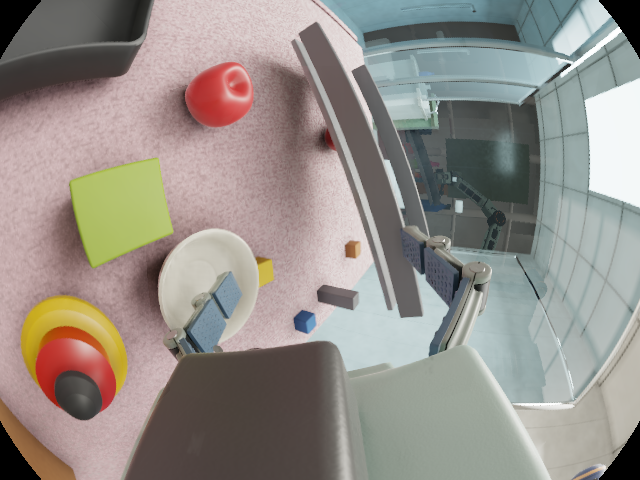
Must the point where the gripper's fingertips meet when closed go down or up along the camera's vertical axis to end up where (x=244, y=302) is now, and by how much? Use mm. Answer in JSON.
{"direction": "down", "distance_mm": 42}

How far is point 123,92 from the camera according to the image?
3.78 inches

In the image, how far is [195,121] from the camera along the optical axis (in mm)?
162

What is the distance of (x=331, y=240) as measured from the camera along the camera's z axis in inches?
15.99

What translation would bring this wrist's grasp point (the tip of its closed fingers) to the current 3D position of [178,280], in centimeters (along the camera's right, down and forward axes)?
(-11.9, 1.6, -1.0)

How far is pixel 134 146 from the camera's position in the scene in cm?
11.9

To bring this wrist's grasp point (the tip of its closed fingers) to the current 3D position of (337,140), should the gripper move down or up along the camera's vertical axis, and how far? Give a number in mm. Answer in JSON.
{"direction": "up", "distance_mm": 121}

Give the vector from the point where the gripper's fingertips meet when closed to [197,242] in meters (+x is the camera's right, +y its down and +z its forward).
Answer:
(-0.101, -0.017, -0.003)

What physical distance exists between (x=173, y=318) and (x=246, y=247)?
9.0 centimetres

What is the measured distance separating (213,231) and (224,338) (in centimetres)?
9.5

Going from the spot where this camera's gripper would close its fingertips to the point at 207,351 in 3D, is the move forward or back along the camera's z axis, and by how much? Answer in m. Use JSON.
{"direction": "back", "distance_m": 0.060}

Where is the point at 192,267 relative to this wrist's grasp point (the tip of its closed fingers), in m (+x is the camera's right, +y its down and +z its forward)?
(-0.111, 0.005, 0.003)

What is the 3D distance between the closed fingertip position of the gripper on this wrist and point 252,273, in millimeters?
70

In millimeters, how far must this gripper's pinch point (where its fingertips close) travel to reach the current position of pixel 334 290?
210

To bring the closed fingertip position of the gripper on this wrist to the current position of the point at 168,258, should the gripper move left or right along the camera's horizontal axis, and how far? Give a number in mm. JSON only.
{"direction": "left", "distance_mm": 101}

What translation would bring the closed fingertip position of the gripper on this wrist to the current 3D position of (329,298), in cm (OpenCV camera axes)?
(1.9, 7.9, 19.3)

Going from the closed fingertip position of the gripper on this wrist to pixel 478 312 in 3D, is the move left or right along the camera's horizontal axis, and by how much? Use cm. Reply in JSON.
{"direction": "right", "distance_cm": 7.8}

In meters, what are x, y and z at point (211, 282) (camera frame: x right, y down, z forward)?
(-0.104, 0.041, 0.192)

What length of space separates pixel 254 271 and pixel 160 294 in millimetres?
93

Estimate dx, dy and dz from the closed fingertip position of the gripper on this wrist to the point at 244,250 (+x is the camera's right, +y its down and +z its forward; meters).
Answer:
(-0.065, -0.010, 0.020)
